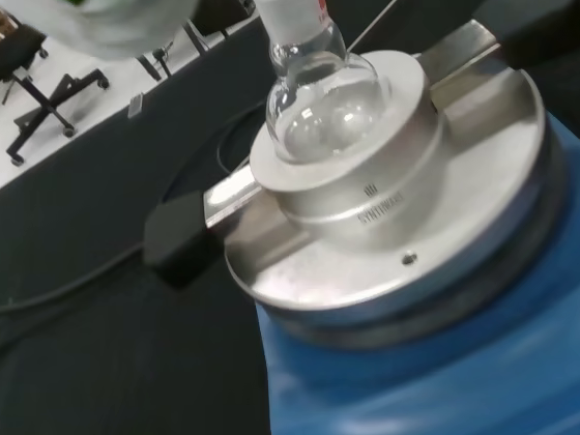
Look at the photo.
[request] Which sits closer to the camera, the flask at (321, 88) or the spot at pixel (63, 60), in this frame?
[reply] the flask at (321, 88)
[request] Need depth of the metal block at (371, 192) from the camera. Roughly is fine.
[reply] ~227 mm
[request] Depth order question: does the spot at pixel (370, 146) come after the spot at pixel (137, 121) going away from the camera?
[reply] nope
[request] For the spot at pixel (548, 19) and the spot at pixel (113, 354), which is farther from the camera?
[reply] the spot at pixel (113, 354)
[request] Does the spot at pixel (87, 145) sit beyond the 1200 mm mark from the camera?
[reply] nope
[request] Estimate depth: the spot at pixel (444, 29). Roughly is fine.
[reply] ~496 mm
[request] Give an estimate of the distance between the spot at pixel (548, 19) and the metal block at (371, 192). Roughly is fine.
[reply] ~84 mm
